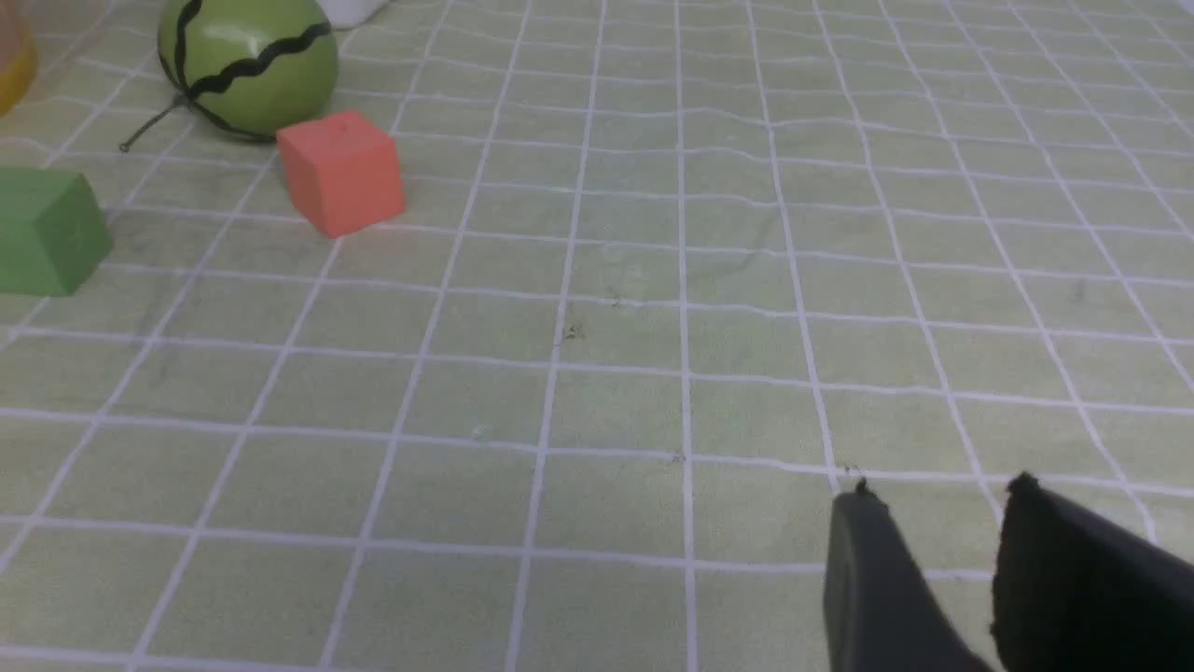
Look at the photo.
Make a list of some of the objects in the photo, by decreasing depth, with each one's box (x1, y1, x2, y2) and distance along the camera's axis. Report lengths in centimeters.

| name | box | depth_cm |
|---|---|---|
| green watermelon | [158, 0, 339, 141] | 39.5 |
| red cube | [277, 111, 405, 238] | 36.6 |
| green cube | [0, 166, 113, 296] | 34.0 |

